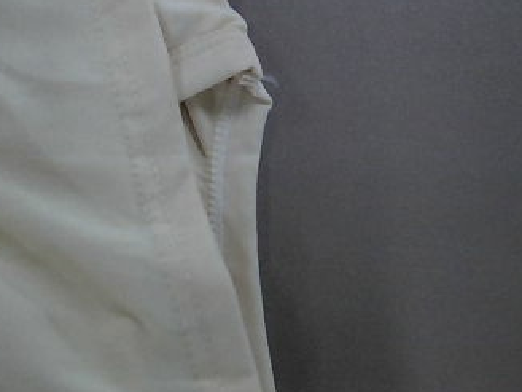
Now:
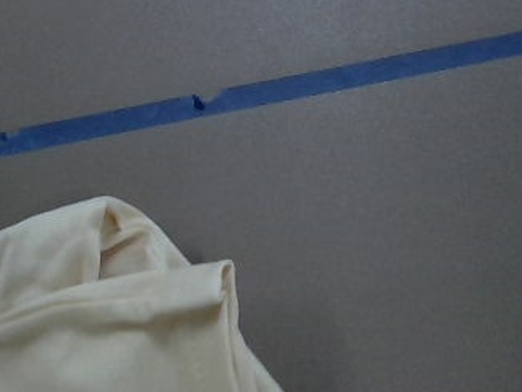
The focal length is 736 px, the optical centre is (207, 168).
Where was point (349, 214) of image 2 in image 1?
[365, 95]
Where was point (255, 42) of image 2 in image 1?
out of view
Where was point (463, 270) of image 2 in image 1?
[471, 173]
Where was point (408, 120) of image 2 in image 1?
[448, 9]
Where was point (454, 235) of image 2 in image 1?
[469, 136]
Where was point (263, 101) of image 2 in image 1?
out of view
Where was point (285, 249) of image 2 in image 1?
[292, 119]
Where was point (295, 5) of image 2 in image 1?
out of view
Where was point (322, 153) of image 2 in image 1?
[350, 28]
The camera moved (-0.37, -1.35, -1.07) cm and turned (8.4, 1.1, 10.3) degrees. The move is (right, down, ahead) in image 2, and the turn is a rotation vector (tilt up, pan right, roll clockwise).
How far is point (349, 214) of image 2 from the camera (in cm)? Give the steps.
Match in image 1: (365, 95)
Lens distortion: small
With the camera's turn undone = (365, 95) rotated by (-8.4, -1.1, -10.3) degrees = (344, 177)
Parallax in y = 177 − 214 = -37 px
Pixels from centre = 177 − 168 = 9 px
Depth = (focal length × move down − pixels from centre × move ahead) / parallax = (736 × (-1.35) − 9 × (-1.07)) / (-37) = (-993.6 − (-9.63)) / (-37) = -983.97 / (-37) = 26.6 cm
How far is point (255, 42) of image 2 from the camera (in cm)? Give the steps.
Match in image 1: out of view, so can't triangulate
Depth ≈ 29.3 cm
